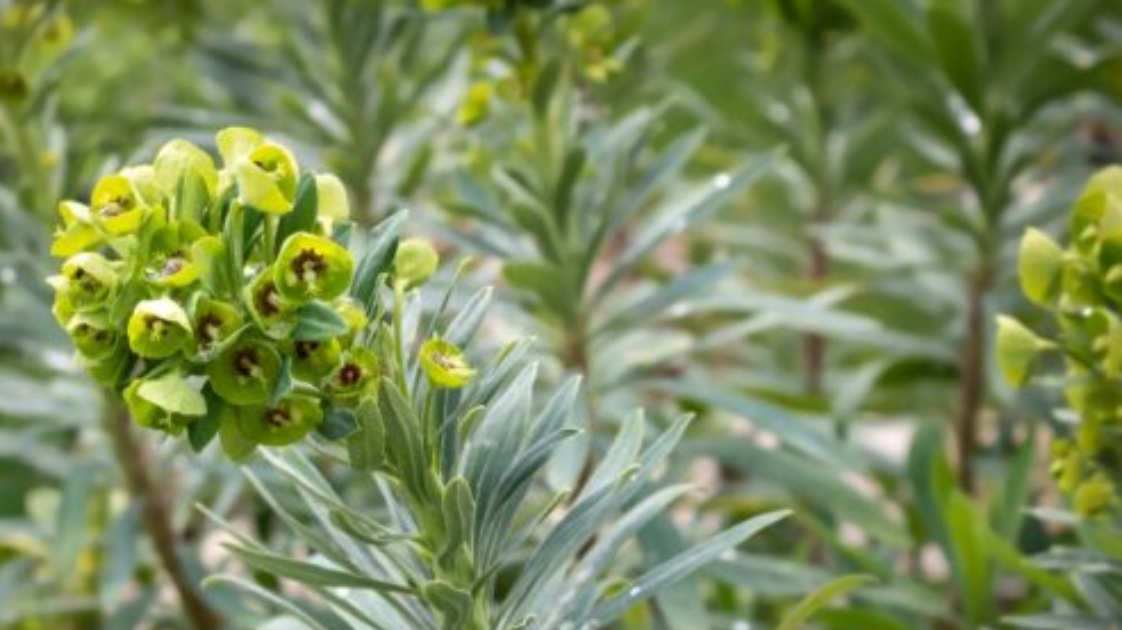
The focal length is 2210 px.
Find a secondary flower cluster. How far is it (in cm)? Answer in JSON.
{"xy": [224, 292], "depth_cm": 53.7}
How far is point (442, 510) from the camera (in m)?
0.583
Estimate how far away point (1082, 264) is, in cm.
63.0
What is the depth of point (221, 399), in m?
0.542
